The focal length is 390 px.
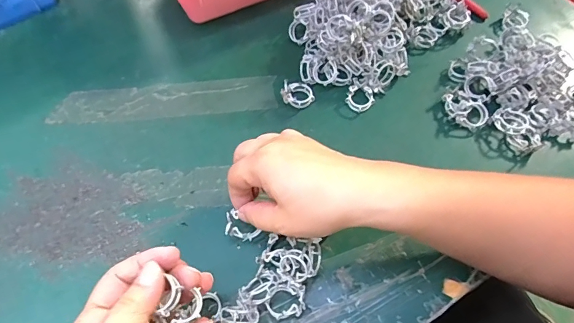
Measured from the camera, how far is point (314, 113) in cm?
39.3

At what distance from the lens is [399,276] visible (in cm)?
31.3

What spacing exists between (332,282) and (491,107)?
239 millimetres

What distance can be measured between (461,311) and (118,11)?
21.27 inches

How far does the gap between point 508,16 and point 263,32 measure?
0.27 meters

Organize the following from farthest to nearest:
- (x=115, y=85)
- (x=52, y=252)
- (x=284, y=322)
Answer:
(x=115, y=85) > (x=52, y=252) > (x=284, y=322)

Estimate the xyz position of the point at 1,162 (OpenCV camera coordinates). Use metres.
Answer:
(-0.269, 0.001, 0.364)

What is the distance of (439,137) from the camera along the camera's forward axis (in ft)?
1.24

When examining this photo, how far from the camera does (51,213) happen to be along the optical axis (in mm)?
344

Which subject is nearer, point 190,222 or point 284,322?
point 284,322

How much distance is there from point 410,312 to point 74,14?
488mm

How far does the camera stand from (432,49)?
431 millimetres

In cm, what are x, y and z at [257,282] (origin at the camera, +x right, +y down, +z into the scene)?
(-2.3, 9.5, 30.6)

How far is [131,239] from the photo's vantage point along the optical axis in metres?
0.33

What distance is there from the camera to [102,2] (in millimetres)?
486

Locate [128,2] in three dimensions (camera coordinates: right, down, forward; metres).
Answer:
(-0.197, -0.198, 0.487)

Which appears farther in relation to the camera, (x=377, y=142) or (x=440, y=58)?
(x=440, y=58)

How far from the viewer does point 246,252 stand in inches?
12.71

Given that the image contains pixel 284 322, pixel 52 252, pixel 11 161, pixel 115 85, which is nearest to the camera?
pixel 284 322

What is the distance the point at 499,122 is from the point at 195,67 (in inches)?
12.22

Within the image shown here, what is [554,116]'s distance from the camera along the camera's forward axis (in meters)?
0.37

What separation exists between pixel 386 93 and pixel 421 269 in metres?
0.18

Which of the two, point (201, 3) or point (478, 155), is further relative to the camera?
point (201, 3)
